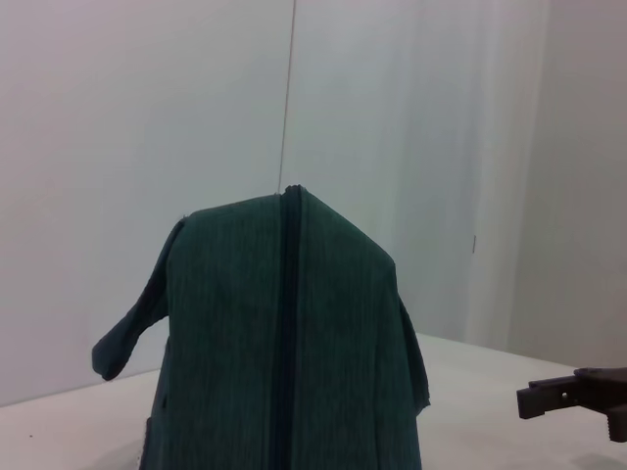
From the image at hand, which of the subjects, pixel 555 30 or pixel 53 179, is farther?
pixel 555 30

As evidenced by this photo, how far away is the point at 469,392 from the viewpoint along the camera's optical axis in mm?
668

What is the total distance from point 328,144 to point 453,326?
604 mm

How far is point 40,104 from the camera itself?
1.611 ft

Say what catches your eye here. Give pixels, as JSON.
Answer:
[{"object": "bag", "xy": [284, 363]}]

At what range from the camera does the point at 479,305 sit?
1.355m

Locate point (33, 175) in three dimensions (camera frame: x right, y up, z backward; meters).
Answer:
(-0.225, 0.051, -0.495)

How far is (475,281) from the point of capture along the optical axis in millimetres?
1320

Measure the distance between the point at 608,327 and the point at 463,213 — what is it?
1.665 feet

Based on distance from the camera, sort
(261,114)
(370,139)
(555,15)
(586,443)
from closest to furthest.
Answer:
(586,443) < (261,114) < (370,139) < (555,15)

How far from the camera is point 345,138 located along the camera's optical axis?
84.9 centimetres

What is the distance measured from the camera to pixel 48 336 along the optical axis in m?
0.524

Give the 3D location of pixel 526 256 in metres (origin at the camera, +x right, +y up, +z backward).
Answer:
(0.549, -0.045, -1.504)

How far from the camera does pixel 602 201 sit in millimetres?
1424

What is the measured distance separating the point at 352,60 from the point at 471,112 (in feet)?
1.425

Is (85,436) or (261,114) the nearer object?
(85,436)

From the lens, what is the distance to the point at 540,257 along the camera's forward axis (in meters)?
1.489

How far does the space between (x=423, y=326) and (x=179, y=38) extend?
0.744 meters
